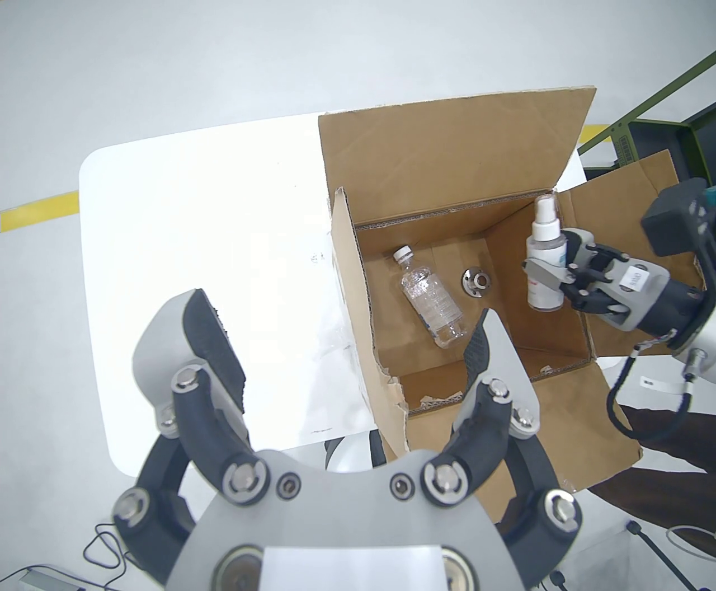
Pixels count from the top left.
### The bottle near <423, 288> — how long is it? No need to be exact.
7 inches.

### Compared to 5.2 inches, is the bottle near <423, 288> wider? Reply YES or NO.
NO.

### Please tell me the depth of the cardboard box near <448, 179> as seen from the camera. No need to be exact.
12 inches.

